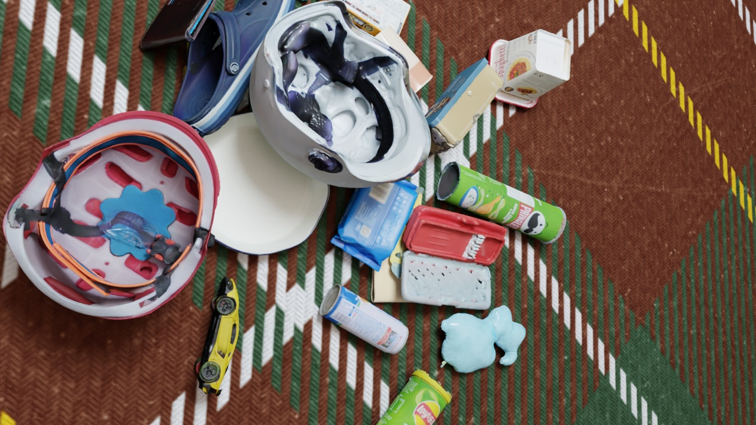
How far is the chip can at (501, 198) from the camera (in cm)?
94.6
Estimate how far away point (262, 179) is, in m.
0.76
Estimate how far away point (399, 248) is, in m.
0.87
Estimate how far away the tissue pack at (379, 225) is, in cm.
84.7
